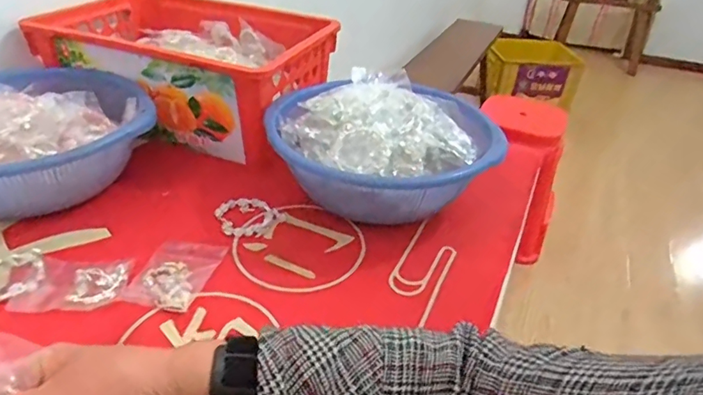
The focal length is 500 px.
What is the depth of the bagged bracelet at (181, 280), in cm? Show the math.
Opposite edges: (121, 299), (228, 248)
Actual size ≈ 11.7 cm
Size in pixels = sqrt((228 - 121)^2 + (299 - 248)^2) = 119 px
Depth = focal length * actual size / size in pixels = 500 * 11.7 / 119 = 49.2 cm
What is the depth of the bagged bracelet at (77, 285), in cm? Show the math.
Opposite edges: (9, 283), (127, 283)
Actual size ≈ 11.0 cm
Size in pixels = 127 - 9 = 118 px
Depth = focal length * actual size / size in pixels = 500 * 11.0 / 118 = 46.6 cm
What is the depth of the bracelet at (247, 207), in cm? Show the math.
Opposite edges: (215, 217), (284, 216)
Actual size ≈ 7.9 cm
Size in pixels = sqrt((284 - 215)^2 + (217 - 216)^2) = 69 px
Depth = focal length * actual size / size in pixels = 500 * 7.9 / 69 = 57.2 cm
